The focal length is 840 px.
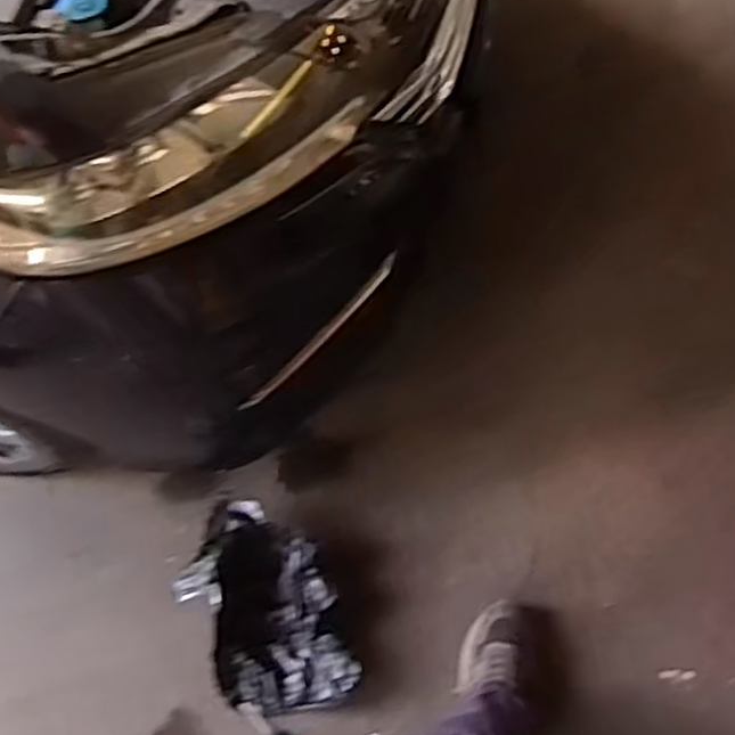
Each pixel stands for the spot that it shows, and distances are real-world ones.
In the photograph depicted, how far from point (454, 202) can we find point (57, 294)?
77.3cm

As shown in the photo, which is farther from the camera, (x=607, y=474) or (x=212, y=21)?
(x=607, y=474)

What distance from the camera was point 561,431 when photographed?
160.7cm

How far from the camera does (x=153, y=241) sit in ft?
3.359

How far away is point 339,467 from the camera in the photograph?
62.37 inches

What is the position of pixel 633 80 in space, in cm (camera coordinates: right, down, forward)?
(70.7, -76.3, 215.7)

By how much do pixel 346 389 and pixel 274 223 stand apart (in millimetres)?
338

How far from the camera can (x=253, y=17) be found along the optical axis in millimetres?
985

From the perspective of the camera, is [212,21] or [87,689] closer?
[212,21]

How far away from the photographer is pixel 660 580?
154.4 centimetres

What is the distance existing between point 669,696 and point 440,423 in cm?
63.3

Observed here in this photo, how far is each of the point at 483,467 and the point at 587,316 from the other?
14.74 inches

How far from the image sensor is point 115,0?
40.65 inches

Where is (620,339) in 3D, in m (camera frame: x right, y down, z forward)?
(0.503, -0.058, 1.634)

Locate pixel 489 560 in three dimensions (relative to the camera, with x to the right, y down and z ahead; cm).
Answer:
(23.0, 35.7, 157.1)

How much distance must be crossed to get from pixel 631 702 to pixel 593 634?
0.130 m

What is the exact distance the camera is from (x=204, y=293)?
1365 millimetres

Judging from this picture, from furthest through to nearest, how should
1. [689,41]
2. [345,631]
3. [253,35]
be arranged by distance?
1. [689,41]
2. [345,631]
3. [253,35]

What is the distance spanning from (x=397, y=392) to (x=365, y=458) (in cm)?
13.8

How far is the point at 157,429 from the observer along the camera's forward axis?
1.412 meters

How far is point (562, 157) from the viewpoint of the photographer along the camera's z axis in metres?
2.244

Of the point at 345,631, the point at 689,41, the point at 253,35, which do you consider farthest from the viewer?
the point at 689,41

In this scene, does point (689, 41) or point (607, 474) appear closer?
point (607, 474)
